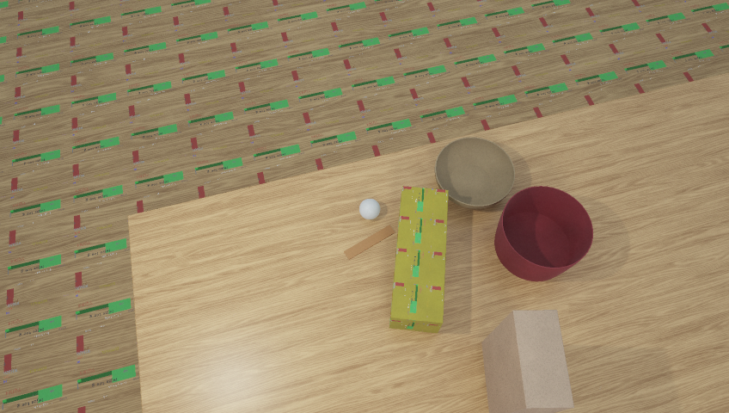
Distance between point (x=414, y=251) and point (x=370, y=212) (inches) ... 5
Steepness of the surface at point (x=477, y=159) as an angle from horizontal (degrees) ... 34
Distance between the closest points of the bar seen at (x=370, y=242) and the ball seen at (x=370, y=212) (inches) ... 1
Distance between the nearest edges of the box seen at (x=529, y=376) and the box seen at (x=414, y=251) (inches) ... 3
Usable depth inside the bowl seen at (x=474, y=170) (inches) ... 2
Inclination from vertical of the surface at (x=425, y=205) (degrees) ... 90
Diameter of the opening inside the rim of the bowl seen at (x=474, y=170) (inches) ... 6
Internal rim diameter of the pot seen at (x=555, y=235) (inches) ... 6
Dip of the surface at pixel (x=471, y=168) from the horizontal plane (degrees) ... 2
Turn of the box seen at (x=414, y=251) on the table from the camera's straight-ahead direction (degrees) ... 7
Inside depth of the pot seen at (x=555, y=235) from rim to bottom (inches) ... 4
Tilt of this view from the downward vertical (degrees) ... 26
